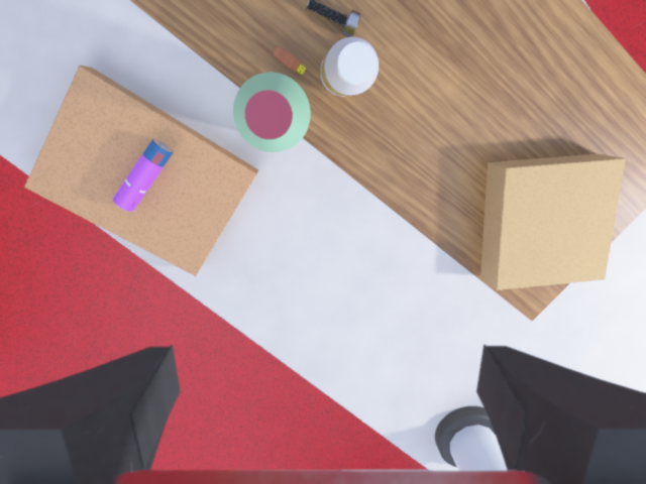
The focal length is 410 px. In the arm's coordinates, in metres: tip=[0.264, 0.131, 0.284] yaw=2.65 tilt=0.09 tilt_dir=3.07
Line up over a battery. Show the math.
Battery: at (142, 174)
Where the gripper would land: (300, 174)
Error right in the image ≈ -0.144 m
Error up in the image ≈ 0.009 m
Image right, in the arm's axes = (cos(yaw), sin(yaw)) = (cos(2.65), sin(2.65)) = (-0.882, 0.472)
Image up, in the arm's axes = (-sin(yaw), cos(yaw)) = (-0.472, -0.882)
Move = error right * image right + error up * image up = -0.144 * (-0.882, 0.472) + 0.009 * (-0.472, -0.882) = (0.123, -0.076) m
Target = tip + move = (0.264, 0.131) + (0.123, -0.076) = (0.387, 0.055) m
Length of the move = sqrt(0.123^2 + (-0.076)^2) = 0.145 m
Already lined up (within 0.02 m)? 0.145 >= 0.02, so no
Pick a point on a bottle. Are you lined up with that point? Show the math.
Bottle: at (272, 112)
Where the gripper would land: (300, 174)
Error right in the image ≈ -0.020 m
Error up in the image ≈ 0.065 m
Image right, in the arm's axes = (cos(yaw), sin(yaw)) = (cos(2.65), sin(2.65)) = (-0.882, 0.472)
Image up, in the arm's axes = (-sin(yaw), cos(yaw)) = (-0.472, -0.882)
Move = error right * image right + error up * image up = -0.020 * (-0.882, 0.472) + 0.065 * (-0.472, -0.882) = (-0.013, -0.067) m
Target = tip + move = (0.264, 0.131) + (-0.013, -0.067) = (0.251, 0.064) m
Length of the move = sqrt((-0.013)^2 + (-0.067)^2) = 0.068 m
Lined up (within 0.02 m)? 0.068 >= 0.02, so no
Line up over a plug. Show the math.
Plug: at (289, 61)
Where the gripper would land: (300, 174)
Error right in the image ≈ -0.008 m
Error up in the image ≈ 0.109 m
Image right, in the arm's axes = (cos(yaw), sin(yaw)) = (cos(2.65), sin(2.65)) = (-0.882, 0.472)
Image up, in the arm's axes = (-sin(yaw), cos(yaw)) = (-0.472, -0.882)
Move = error right * image right + error up * image up = -0.008 * (-0.882, 0.472) + 0.109 * (-0.472, -0.882) = (-0.044, -0.100) m
Target = tip + move = (0.264, 0.131) + (-0.044, -0.100) = (0.220, 0.031) m
Length of the move = sqrt((-0.044)^2 + (-0.100)^2) = 0.109 m
Already lined up (within 0.02 m)? 0.109 >= 0.02, so no
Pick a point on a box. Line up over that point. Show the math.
Box: at (108, 153)
Where the gripper would land: (300, 174)
Error right in the image ≈ -0.181 m
Error up in the image ≈ 0.027 m
Image right, in the arm's axes = (cos(yaw), sin(yaw)) = (cos(2.65), sin(2.65)) = (-0.882, 0.472)
Image up, in the arm's axes = (-sin(yaw), cos(yaw)) = (-0.472, -0.882)
Move = error right * image right + error up * image up = -0.181 * (-0.882, 0.472) + 0.027 * (-0.472, -0.882) = (0.147, -0.109) m
Target = tip + move = (0.264, 0.131) + (0.147, -0.109) = (0.411, 0.022) m
Length of the move = sqrt(0.147^2 + (-0.109)^2) = 0.183 m
Already lined up (within 0.02 m)? 0.183 >= 0.02, so no
